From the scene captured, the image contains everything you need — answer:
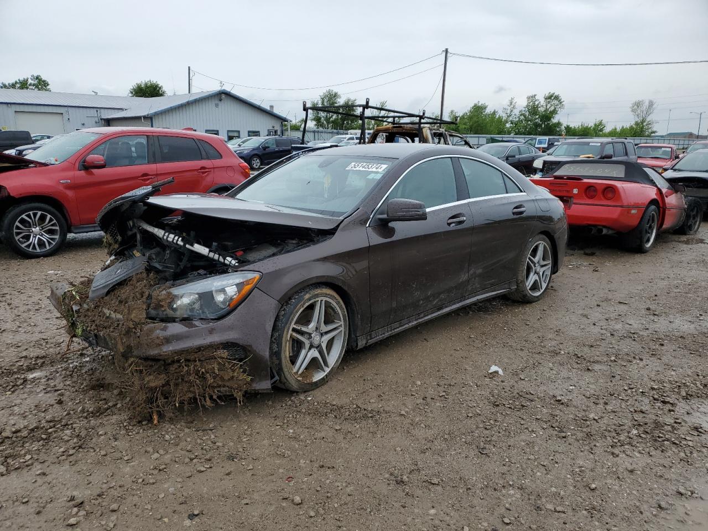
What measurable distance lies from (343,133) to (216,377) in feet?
126

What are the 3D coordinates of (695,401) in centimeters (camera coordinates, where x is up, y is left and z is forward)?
(-91, -227, 351)

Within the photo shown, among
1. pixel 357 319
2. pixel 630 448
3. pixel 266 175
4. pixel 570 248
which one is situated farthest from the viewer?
pixel 570 248

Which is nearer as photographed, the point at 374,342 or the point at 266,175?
the point at 374,342

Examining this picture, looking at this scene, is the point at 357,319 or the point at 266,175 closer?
the point at 357,319

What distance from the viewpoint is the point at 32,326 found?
4.51 metres

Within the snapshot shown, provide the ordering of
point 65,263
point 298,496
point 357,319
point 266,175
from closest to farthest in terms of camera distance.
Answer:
point 298,496 < point 357,319 < point 266,175 < point 65,263

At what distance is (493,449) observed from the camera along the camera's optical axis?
291cm

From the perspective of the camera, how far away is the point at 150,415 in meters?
3.06

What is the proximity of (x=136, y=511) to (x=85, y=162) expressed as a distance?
19.6 ft

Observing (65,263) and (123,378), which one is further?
(65,263)

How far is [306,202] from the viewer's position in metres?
4.02

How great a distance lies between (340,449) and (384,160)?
2.28 meters

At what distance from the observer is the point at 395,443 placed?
2.94 m

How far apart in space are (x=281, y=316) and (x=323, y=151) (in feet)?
6.68

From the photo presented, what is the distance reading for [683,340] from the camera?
459cm

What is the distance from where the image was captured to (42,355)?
12.8 ft

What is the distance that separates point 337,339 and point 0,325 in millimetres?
3059

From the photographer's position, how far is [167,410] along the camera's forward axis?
10.0ft

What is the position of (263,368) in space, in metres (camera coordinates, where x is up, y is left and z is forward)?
(-0.61, 0.53, 3.12)

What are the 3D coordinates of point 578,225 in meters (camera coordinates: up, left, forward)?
(0.59, -3.33, 7.82)

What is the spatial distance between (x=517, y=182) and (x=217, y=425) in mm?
3682

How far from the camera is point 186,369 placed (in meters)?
2.93
